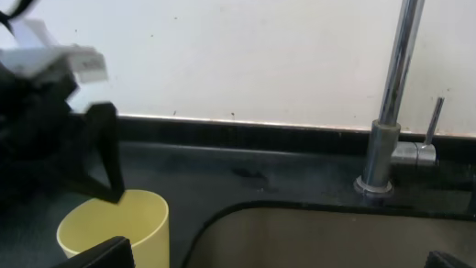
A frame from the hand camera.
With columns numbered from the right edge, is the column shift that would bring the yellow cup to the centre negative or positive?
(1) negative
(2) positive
(1)
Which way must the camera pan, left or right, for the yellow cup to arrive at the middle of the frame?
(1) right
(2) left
(2)
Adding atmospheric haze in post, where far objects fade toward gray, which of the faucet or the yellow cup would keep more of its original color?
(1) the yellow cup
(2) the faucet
(1)
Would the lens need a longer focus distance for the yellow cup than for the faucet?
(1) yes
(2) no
(2)
